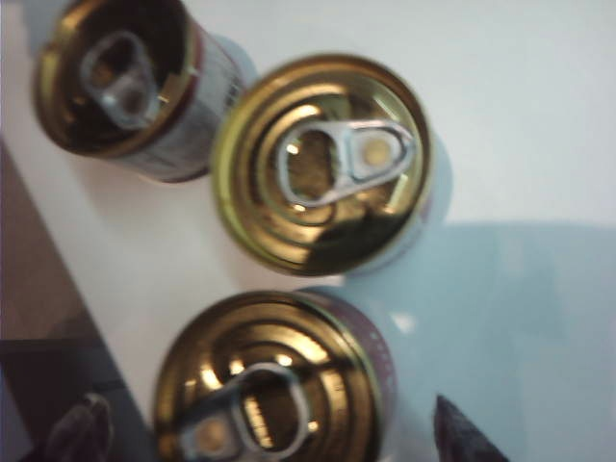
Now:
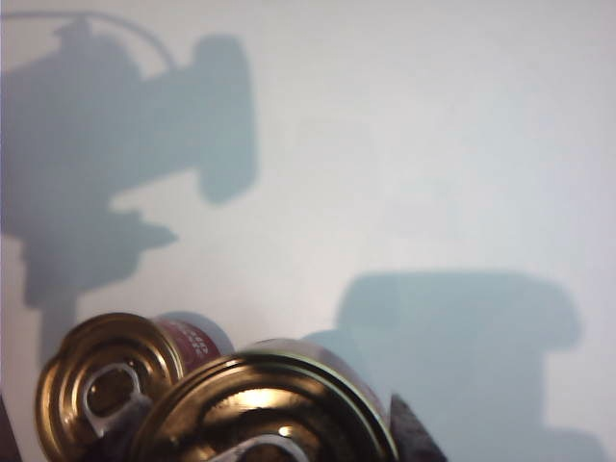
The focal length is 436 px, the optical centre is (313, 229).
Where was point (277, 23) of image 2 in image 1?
out of view
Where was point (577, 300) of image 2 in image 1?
out of view
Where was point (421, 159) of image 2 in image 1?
out of view
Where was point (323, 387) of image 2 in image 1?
moved
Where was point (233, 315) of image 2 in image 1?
[244, 24]
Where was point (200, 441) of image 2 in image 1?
moved
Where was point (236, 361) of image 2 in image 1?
moved
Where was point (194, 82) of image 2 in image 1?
out of view
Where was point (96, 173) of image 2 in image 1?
out of view
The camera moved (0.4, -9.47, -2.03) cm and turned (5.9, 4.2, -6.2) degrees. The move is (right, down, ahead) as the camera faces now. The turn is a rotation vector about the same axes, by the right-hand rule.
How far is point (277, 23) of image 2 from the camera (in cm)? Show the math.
Same point in image 1: out of view, so can't triangulate
Estimated depth ≈ 21.3 cm
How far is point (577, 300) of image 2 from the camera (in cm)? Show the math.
Same point in image 1: out of view, so can't triangulate
Estimated depth ≈ 15.9 cm
